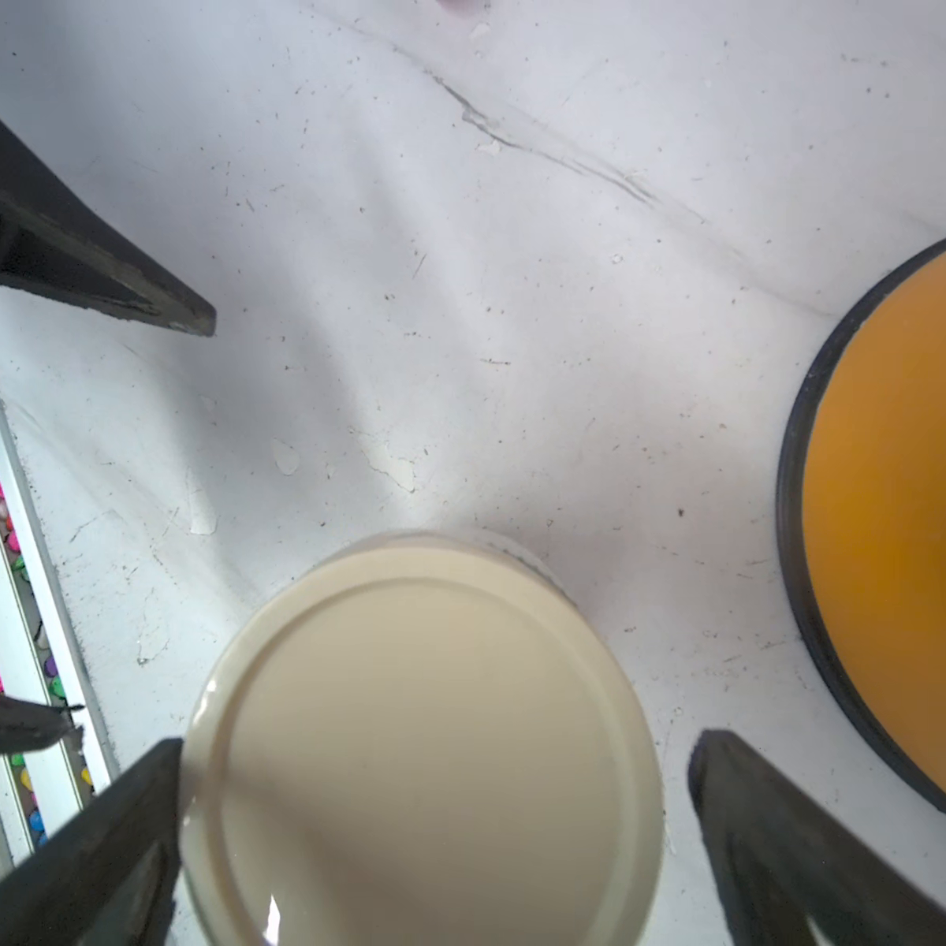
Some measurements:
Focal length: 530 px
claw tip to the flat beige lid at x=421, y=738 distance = 1.2 cm
